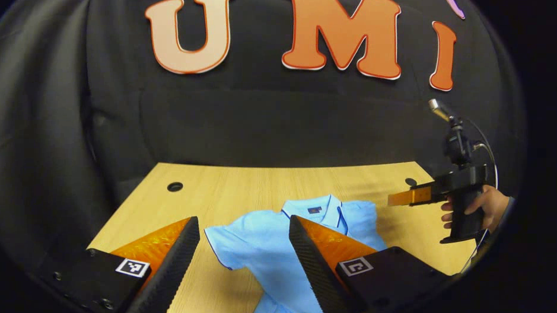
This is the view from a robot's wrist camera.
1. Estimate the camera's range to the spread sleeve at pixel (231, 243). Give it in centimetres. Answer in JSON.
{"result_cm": 38.6}
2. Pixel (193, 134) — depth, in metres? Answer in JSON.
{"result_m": 0.604}
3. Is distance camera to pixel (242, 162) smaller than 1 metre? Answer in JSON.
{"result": true}
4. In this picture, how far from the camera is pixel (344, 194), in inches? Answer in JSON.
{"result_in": 22.6}
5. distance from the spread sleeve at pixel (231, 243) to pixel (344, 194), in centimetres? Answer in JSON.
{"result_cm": 37.6}
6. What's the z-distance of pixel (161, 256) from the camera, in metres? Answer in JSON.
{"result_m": 0.079}
